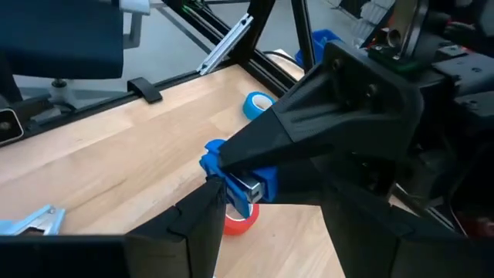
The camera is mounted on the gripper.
<question>gripper to the small blue stapler at 235,181: go left or go right?</question>
<answer>Left.</answer>
